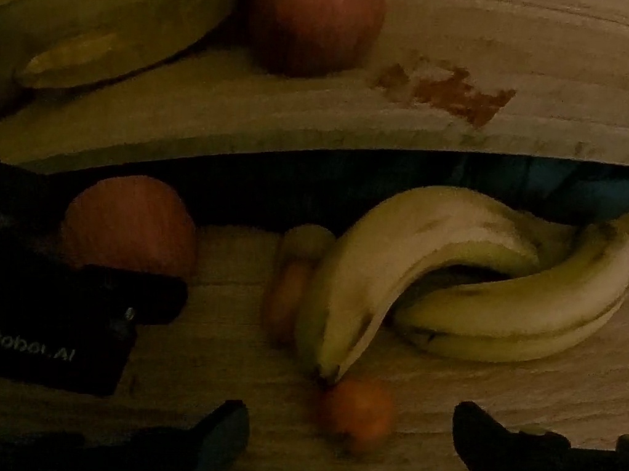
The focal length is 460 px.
<question>Suppose the reddish-brown stain gets flicked horizontally so it crosses the whole picture before leaving. Does it go right or left?</question>
<answer>Left</answer>
<question>Suppose a robot drags the reddish-brown stain a little to the left. Relative to the image, is that toward the centre or away from the centre?</question>
<answer>Toward the centre</answer>
